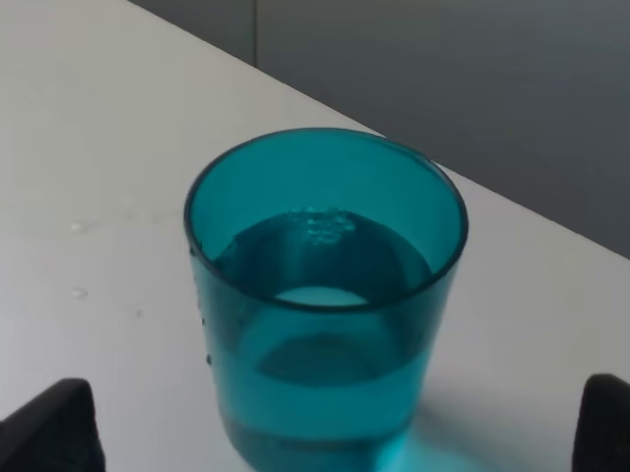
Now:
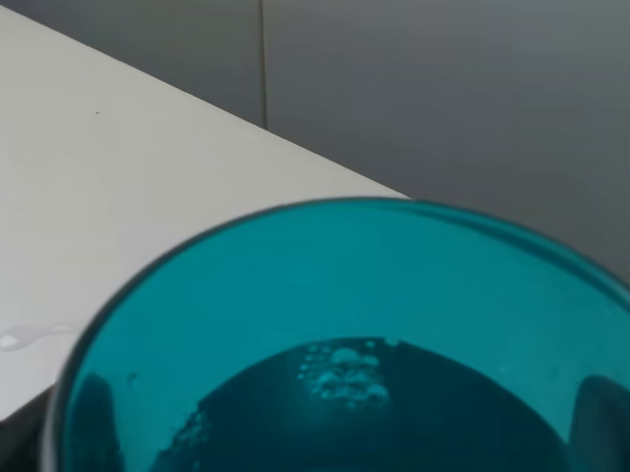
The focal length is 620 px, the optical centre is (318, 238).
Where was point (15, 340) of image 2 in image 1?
[80, 227]
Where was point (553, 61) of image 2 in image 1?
[494, 21]
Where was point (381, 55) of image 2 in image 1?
[357, 7]
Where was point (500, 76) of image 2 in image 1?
[453, 30]
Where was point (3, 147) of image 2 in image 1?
[46, 80]
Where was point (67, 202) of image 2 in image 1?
[105, 126]
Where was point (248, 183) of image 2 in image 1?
[246, 115]
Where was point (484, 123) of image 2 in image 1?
[439, 69]
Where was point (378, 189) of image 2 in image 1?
[348, 122]
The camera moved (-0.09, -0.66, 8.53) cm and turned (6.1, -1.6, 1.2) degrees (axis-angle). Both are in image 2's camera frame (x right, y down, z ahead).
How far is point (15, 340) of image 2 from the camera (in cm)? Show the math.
Match in image 1: (80, 227)
Lens distortion: small
With the camera's turn undone = (80, 227) rotated by (-6.1, 1.6, -1.2) degrees = (99, 298)
Disparity in x = 99 - 15 = 84 px
Pixels from centre = 99 - 318 = -219 px
Depth = (focal length × move right - pixels from centre × move ahead) / disparity = (620 × (-0.09) - (-219) × 8.53) / 84 = (-55.8 - (-1868.07)) / 84 = 1812.27 / 84 = 21.6 cm
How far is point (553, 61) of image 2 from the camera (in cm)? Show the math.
Match in image 1: (494, 21)
Lens distortion: small
With the camera's turn undone = (494, 21) rotated by (-6.1, 1.6, -1.2) degrees = (503, 88)
Disparity in x = 503 - 553 = -50 px
Pixels from centre = 503 - 318 = 185 px
Depth = (focal length × move right - pixels from centre × move ahead) / disparity = (620 × (-0.09) - 185 × 8.53) / (-50) = (-55.8 - 1578.05) / (-50) = -1633.85 / (-50) = 32.7 cm
